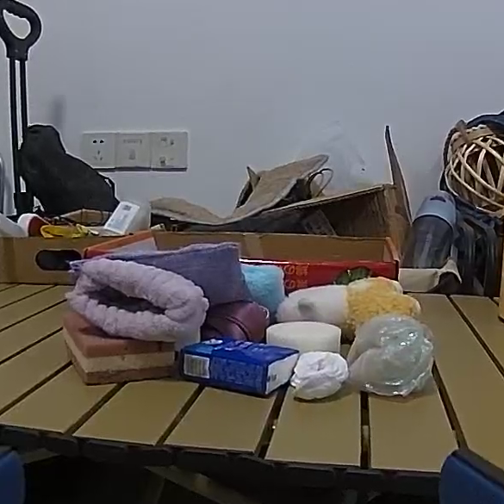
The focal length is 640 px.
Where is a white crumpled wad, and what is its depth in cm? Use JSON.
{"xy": [319, 374], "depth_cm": 43.5}
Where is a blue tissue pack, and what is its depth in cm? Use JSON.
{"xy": [238, 367], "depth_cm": 45.0}
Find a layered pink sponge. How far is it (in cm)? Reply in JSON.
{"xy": [119, 355], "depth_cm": 46.6}
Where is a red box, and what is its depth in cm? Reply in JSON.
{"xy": [319, 275], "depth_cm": 62.2}
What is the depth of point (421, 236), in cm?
97.6
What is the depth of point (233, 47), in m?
1.360
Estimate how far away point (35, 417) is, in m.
0.400
